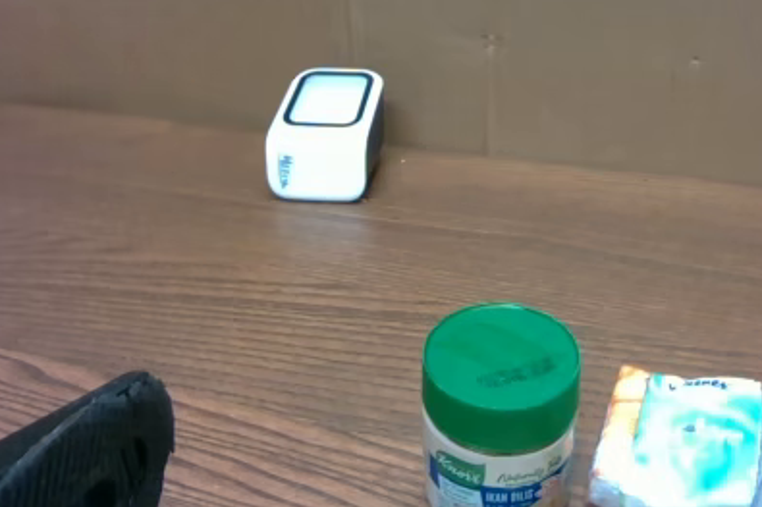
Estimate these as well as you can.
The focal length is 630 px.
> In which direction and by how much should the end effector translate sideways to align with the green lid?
0.4in right
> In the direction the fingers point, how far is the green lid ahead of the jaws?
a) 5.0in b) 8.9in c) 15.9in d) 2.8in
a)
